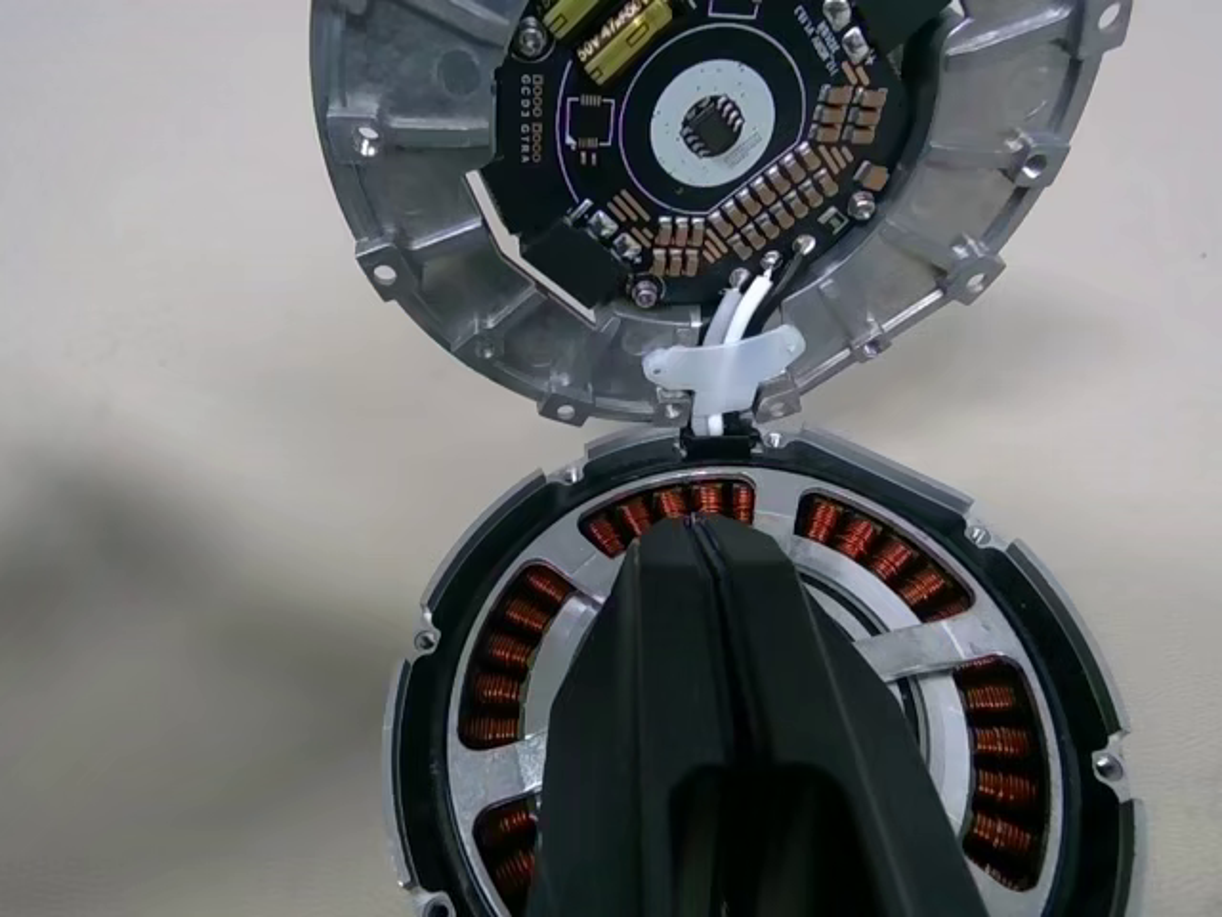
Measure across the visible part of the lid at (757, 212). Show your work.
Actual size: about 9.1 cm
Endpoints: (344, 212), (1026, 212)
Apparent size = 1026 - 344 = 682 px
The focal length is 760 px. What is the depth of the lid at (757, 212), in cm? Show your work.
Distance from the camera = focal length * actual size / apparent size = 760 * 9.1 / 682 = 10.1 cm
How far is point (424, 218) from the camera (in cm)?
9.4
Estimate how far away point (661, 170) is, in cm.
9.7
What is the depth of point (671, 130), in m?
0.09
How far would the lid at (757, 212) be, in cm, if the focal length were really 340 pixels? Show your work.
Distance from the camera = focal length * actual size / apparent size = 340 * 9.1 / 682 = 4.5 cm
